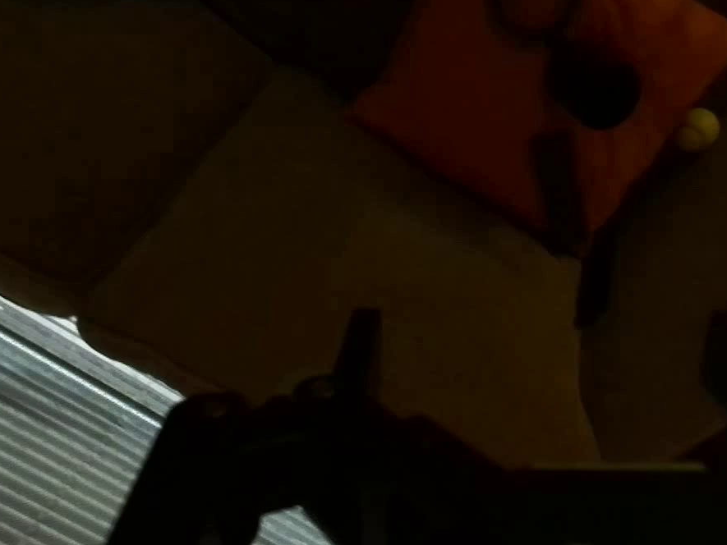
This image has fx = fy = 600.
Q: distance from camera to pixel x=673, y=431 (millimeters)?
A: It's roughly 850 mm from the lens.
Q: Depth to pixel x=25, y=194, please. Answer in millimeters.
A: The depth is 730 mm.
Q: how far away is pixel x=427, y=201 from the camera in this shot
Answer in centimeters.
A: 87.0 cm from the camera.
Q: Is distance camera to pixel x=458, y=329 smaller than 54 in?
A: yes
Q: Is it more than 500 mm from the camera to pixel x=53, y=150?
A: yes
